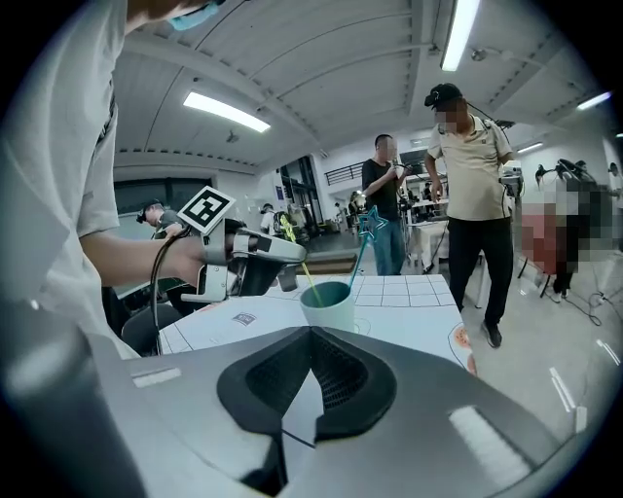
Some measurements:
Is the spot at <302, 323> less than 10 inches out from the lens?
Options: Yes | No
No
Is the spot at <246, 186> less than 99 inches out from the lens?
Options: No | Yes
No
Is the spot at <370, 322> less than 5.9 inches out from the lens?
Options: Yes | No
No
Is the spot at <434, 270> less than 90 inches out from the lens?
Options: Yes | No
Yes
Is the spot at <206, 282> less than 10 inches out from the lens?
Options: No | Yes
Yes
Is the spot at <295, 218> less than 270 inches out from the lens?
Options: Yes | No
Yes
